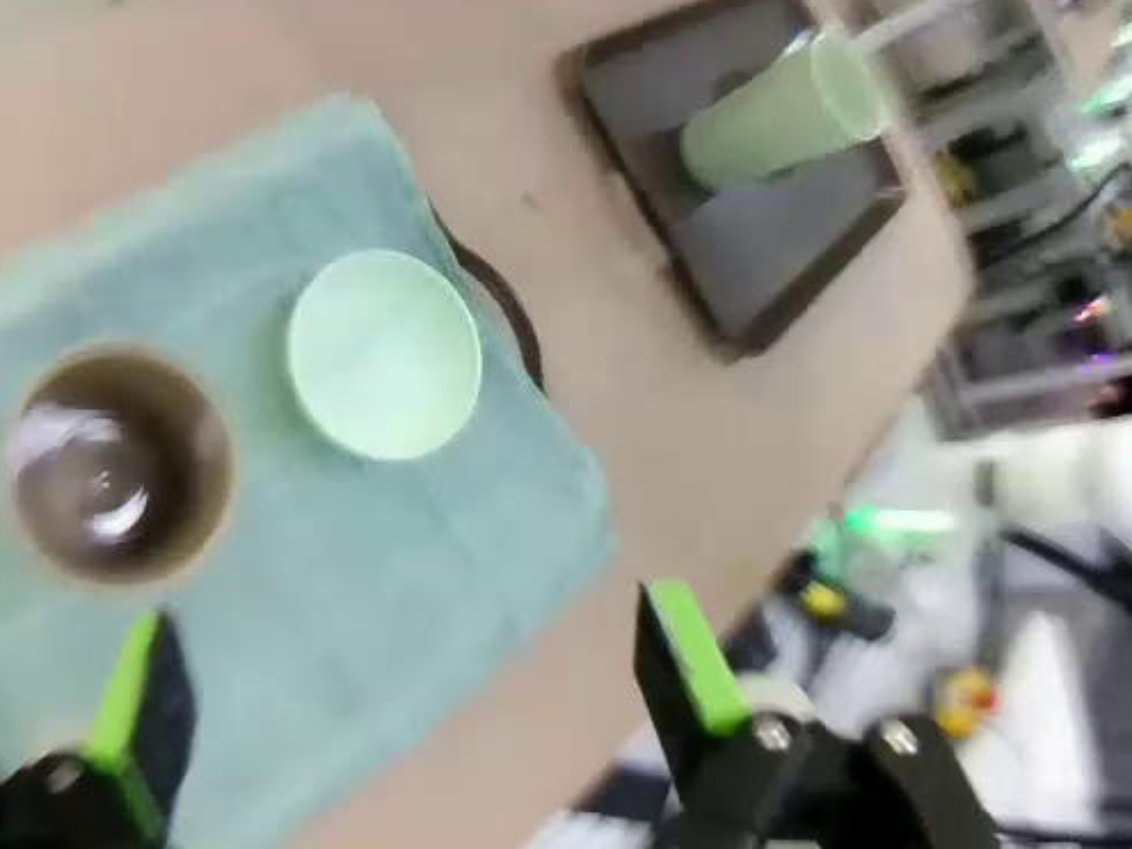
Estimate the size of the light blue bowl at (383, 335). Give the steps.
True size: about 11.6 cm
Opposite edges: (384, 250), (384, 458)
Size in pixels = 458 - 250 = 208 px
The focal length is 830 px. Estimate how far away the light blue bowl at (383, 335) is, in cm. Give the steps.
Distance = focal length * true size / size in pixels = 830 * 11.6 / 208 = 46.3 cm
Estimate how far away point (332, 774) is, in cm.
43.0
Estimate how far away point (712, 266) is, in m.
0.665
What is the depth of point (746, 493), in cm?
64.3
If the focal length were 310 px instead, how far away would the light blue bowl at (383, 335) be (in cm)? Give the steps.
Distance = focal length * true size / size in pixels = 310 * 11.6 / 208 = 17.3 cm
